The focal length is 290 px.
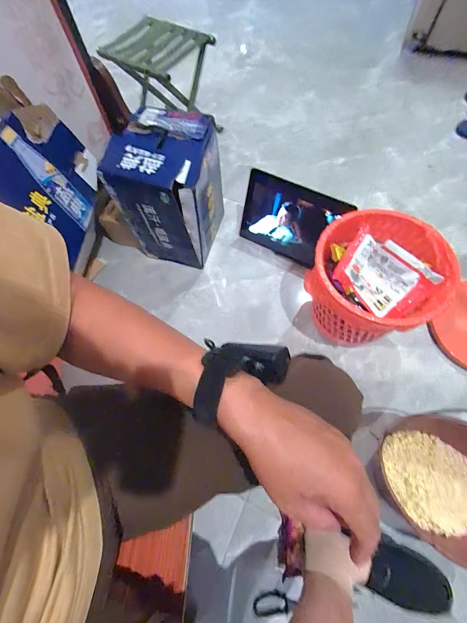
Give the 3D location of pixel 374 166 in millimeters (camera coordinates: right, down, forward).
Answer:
(539, -556, 1102)

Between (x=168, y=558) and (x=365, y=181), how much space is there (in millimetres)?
1255

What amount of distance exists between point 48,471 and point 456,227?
4.186 feet

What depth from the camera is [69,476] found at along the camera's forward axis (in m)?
0.266

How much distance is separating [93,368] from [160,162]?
52.7cm

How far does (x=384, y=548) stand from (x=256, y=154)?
129.0 cm

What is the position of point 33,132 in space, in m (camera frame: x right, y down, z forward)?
(-0.432, -0.387, 0.622)

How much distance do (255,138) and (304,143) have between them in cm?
21.2

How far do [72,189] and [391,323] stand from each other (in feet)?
2.561

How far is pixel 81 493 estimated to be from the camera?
26.4cm

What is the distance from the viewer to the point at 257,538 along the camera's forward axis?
61.0 cm

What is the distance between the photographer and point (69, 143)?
2.318ft

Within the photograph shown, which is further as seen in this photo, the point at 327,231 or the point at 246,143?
the point at 246,143

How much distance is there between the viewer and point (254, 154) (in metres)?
1.196

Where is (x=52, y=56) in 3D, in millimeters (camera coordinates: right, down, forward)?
(-398, -562, 637)

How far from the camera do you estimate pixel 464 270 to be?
94.5cm

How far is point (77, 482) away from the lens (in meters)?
0.268

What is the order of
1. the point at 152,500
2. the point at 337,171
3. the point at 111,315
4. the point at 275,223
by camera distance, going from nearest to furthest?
the point at 111,315, the point at 152,500, the point at 275,223, the point at 337,171

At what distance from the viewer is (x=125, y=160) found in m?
0.636

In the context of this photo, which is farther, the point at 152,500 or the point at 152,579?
the point at 152,579

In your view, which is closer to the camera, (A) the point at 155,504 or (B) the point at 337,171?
(A) the point at 155,504

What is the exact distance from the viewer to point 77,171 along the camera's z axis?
2.408 ft

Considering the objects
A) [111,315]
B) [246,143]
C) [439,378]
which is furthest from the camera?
[246,143]
